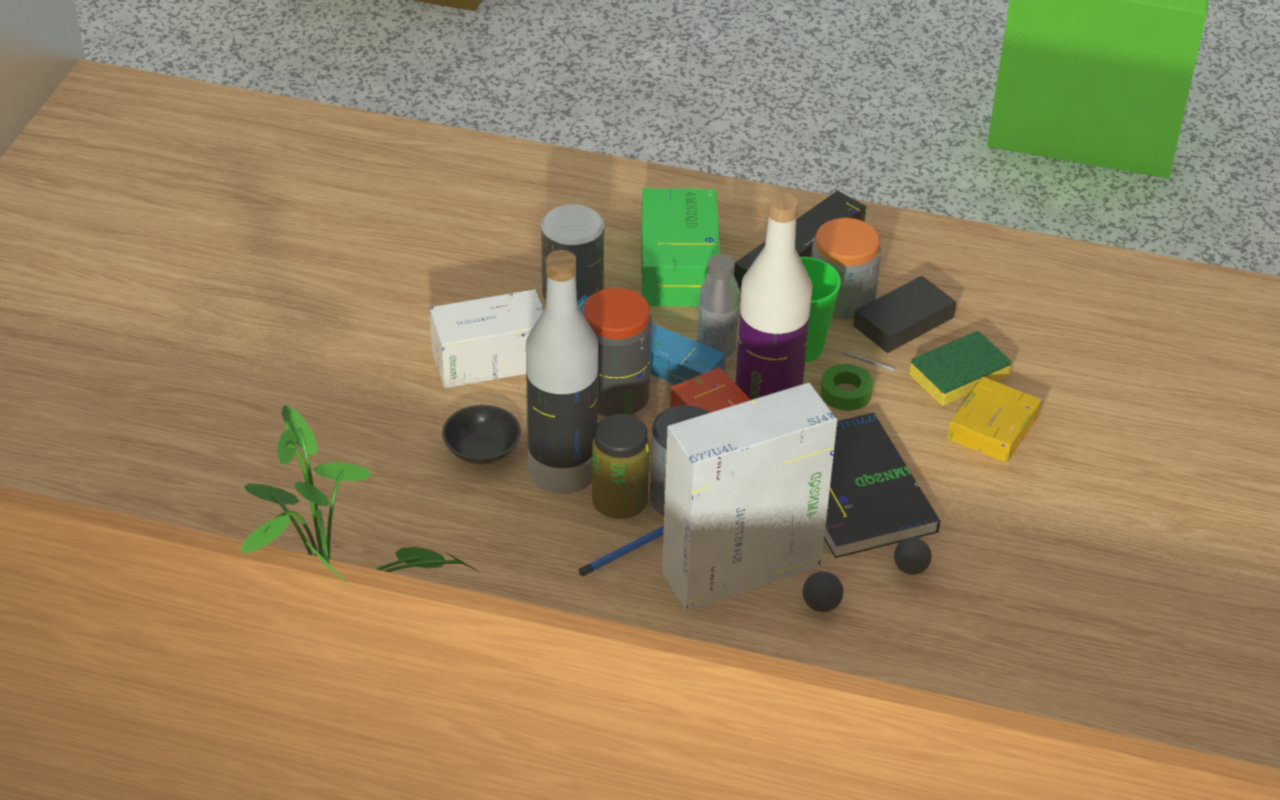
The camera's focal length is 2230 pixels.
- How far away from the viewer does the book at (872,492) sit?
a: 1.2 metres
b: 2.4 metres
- b
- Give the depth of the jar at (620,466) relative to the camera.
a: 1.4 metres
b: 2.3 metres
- b
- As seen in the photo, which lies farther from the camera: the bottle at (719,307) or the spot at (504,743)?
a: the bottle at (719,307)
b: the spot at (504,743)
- a
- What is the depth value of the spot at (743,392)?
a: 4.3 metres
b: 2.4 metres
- b
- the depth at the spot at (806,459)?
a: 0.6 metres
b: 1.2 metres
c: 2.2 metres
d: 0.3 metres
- c
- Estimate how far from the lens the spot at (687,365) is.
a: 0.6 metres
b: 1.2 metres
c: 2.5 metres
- c
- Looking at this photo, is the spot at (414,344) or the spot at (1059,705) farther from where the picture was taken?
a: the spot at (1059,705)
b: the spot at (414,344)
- b
